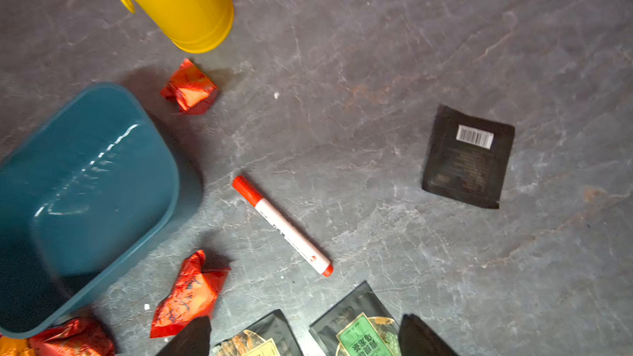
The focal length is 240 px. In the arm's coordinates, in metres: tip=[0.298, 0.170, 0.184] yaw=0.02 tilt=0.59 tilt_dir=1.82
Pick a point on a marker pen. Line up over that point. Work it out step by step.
Marker pen: pixel (274, 217)
Spot straight below the gripper: (324, 265)
Error right in the picture ≈ -0.055 m
Error up in the picture ≈ 0.047 m
Picture right, in the arm's axes = (cos(yaw), sin(yaw)) = (cos(0.02), sin(0.02)) = (1.000, 0.020)
Picture up, in the arm's axes = (-sin(yaw), cos(yaw)) = (-0.020, 1.000)
Move = error right × picture right + error up × picture up = -0.055 × (1.000, 0.020) + 0.047 × (-0.020, 1.000) = (-0.056, 0.046) m
Target = tip + move = (0.298, 0.170) + (-0.056, 0.046) = (0.242, 0.216) m
Distance to move = √((-0.056)² + 0.046²) = 0.072 m
Already lined up (within 0.02 m)? 0.072 ≥ 0.02, so no
